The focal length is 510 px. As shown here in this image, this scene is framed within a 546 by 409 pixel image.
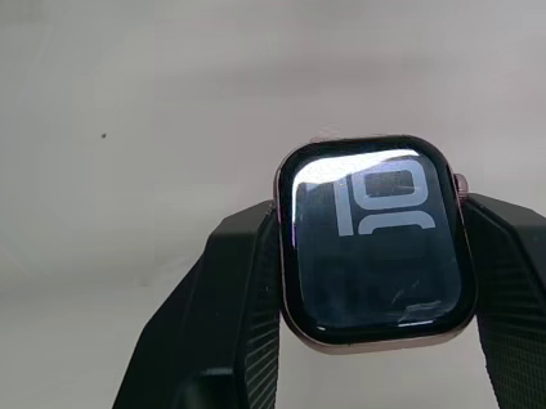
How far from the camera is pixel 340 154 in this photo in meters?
0.10

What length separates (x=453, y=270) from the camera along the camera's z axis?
8.7cm

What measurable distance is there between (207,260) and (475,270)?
0.05 meters

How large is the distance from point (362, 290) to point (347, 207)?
0.050ft

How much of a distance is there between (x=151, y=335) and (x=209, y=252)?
1.7 cm

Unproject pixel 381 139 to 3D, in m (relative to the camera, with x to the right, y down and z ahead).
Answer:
(0.022, -0.013, 0.099)

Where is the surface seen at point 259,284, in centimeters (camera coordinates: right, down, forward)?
(-0.2, 1.1, 7.3)

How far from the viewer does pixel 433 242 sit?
3.49 inches

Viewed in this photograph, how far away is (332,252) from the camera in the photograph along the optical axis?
0.294 ft

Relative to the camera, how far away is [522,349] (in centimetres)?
6.9

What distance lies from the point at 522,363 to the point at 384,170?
1.61 inches

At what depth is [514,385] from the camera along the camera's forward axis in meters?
0.07

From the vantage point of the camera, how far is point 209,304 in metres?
0.07

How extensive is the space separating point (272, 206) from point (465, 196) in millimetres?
38

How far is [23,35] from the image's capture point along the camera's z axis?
0.23 m

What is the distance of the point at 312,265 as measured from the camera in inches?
3.51

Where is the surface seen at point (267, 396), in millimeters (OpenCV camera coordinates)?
(-1, 27, 73)

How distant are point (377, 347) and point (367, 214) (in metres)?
0.02
